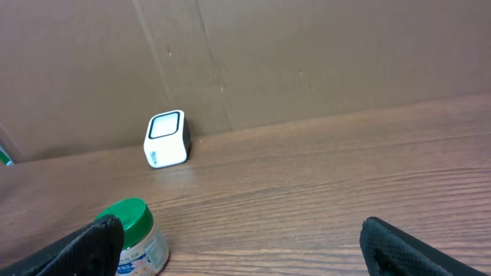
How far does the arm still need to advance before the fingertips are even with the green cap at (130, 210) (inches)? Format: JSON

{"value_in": 6}

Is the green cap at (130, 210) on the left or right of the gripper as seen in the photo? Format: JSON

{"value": "left"}

